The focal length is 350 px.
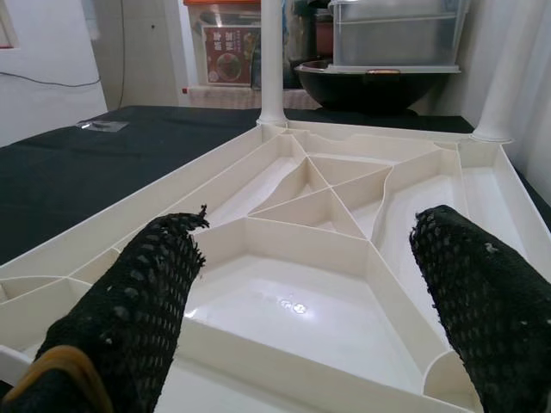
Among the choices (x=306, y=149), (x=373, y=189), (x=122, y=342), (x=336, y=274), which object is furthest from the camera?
(x=306, y=149)

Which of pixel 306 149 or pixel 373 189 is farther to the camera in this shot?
pixel 306 149

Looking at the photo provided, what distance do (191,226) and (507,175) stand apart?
1.185ft

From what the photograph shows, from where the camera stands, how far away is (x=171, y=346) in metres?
0.08

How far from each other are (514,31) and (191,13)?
40.20 inches

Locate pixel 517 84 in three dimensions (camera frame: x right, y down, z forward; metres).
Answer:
(0.290, -0.143, 0.416)

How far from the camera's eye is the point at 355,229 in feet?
0.87

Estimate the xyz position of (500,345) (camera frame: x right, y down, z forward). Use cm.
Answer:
(4.3, 2.7, 6.6)

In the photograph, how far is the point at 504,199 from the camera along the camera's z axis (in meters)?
0.33

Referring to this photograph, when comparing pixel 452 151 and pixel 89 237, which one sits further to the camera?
pixel 452 151

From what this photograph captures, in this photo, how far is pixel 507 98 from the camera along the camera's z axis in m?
0.42

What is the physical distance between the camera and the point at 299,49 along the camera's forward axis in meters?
1.07

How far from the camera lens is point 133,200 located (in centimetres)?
29.4

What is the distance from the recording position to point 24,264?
22.8cm

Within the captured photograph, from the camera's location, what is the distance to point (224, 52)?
3.782ft

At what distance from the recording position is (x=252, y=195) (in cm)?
36.3

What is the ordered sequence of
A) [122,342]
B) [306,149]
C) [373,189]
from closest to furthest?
[122,342] → [373,189] → [306,149]

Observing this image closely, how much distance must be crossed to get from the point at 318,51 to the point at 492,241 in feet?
3.53

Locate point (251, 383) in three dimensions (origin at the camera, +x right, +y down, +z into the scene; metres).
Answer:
(-0.011, 0.085, 0.165)

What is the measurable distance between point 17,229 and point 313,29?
967mm

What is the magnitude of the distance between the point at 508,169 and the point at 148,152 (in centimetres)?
46.8

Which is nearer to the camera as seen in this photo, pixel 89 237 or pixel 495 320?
pixel 495 320
